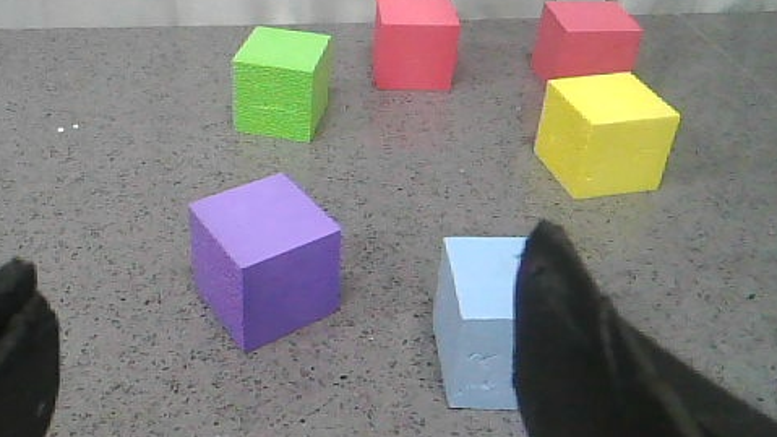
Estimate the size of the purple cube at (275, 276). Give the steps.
Physical size ≈ 8.1 cm
Endpoints: (245, 186), (293, 331)
Size in the image = sqrt((293 - 245)^2 + (331 - 186)^2) = 153 px
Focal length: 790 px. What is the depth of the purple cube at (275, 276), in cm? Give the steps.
Depth = focal length * physical size / size in the image = 790 * 8.1 / 153 = 41.8 cm
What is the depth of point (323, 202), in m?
0.526
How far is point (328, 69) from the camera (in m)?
0.607
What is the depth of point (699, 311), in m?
0.447
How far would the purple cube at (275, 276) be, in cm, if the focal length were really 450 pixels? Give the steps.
Depth = focal length * physical size / size in the image = 450 * 8.1 / 153 = 23.8 cm
